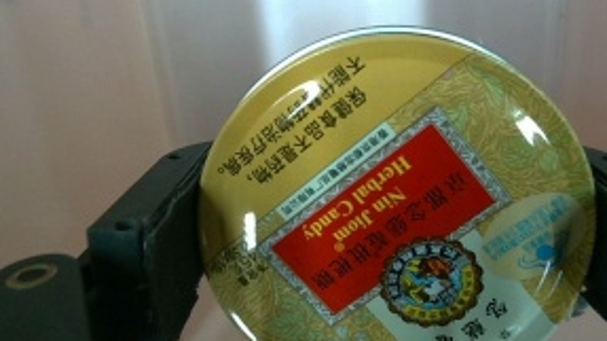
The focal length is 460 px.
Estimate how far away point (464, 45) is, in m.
0.068
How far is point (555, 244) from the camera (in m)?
0.072
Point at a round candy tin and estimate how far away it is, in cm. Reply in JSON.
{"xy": [396, 208], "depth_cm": 7.1}
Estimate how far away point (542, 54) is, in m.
0.161
